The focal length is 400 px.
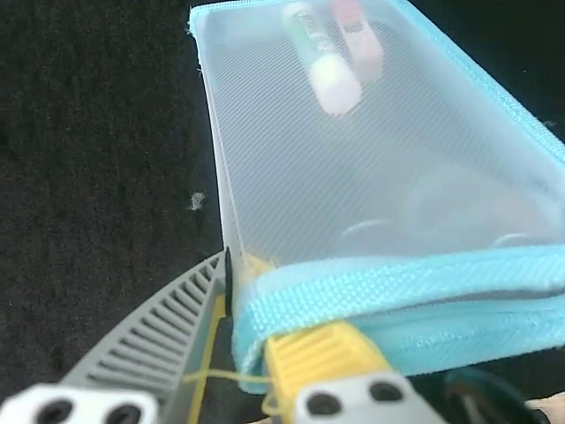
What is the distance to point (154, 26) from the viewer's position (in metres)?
0.33

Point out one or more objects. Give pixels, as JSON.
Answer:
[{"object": "white-capped stick", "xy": [321, 55]}]

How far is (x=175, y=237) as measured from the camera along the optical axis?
30.5cm

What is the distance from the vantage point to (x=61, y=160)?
308 millimetres

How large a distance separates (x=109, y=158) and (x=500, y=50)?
32.8 cm

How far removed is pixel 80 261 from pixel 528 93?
38.0cm

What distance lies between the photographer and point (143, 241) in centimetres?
30.5

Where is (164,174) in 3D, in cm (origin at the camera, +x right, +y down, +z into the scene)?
(-9.0, -2.9, 30.7)

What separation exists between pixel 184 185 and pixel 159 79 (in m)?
0.09

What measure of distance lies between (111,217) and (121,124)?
2.86 inches

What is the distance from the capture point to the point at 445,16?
0.34 m

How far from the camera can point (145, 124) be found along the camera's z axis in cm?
31.2

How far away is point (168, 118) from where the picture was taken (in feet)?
1.03

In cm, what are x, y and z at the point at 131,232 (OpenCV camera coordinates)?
(-11.5, 1.5, 30.6)

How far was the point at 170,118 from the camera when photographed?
315 mm
